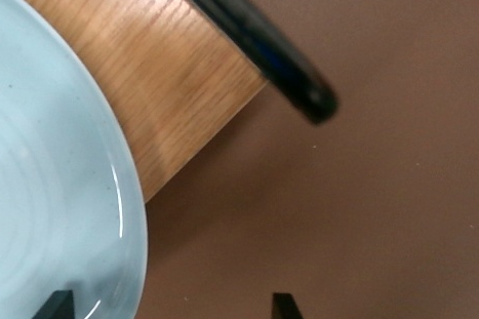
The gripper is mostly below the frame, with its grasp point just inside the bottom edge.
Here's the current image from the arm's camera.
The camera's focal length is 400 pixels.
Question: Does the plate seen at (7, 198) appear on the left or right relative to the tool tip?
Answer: Left, no doubt.

